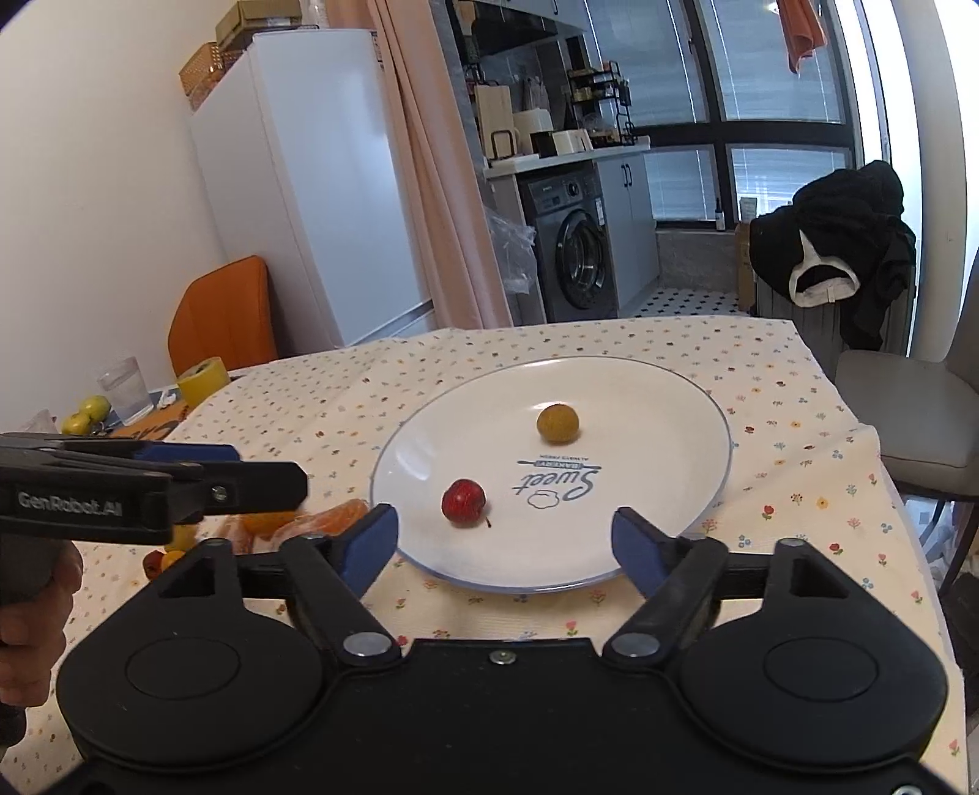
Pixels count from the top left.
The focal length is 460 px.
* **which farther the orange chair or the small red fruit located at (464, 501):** the orange chair
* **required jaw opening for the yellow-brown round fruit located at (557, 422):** 1.1 inches
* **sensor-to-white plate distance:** 11.5 inches
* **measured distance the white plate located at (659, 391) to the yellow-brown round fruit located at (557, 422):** 2.8 inches
